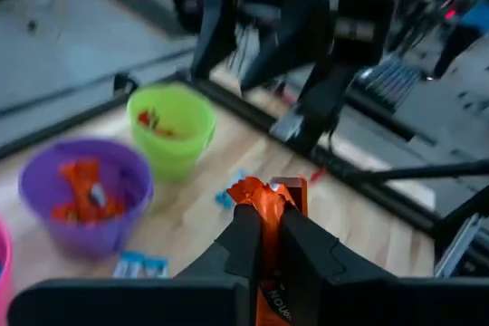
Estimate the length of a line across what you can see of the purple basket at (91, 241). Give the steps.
True span ≈ 14.5 cm
Opposite edges: (55, 240), (111, 141)
Span in pixels = √((111 − 55)² + (240 − 141)²) = 114 px
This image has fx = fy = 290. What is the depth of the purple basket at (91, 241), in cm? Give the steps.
Depth = focal length × true span / span in pixels = 290 × 14.5 / 114 = 36.9 cm
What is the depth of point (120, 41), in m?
2.493
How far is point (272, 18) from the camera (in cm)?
23.4
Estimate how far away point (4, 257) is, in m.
0.317
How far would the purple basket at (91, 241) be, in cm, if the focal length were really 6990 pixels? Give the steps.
Depth = focal length × true span / span in pixels = 6990 × 14.5 / 114 = 889.1 cm
